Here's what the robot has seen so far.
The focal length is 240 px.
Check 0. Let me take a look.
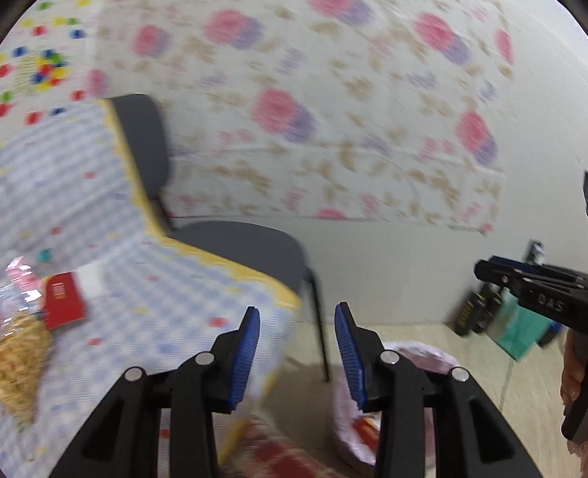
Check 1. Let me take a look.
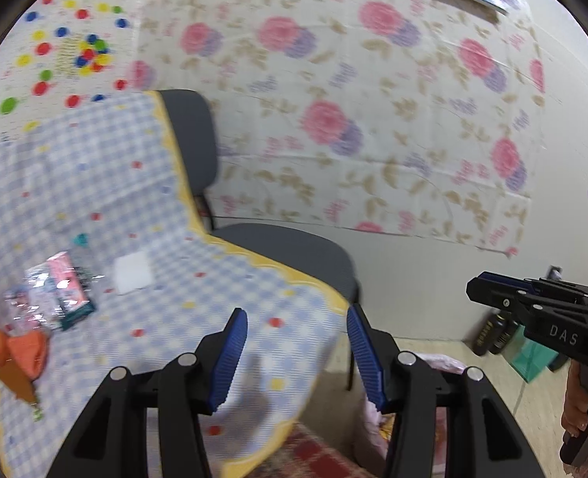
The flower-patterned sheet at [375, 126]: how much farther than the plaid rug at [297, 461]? Approximately 31.3 cm
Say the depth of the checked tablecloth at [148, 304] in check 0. Approximately 28.6 cm
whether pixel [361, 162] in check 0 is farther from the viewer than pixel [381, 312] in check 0 Nope
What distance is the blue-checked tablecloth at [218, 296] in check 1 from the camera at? Approximately 31.9 cm
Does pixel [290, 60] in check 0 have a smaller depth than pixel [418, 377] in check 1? Nope
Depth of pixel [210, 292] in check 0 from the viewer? Approximately 30.3 cm
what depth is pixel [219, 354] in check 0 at Approximately 7.8 cm
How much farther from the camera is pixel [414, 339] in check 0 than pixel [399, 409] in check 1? 66.8 cm
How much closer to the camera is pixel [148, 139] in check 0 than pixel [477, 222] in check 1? 9.1 cm
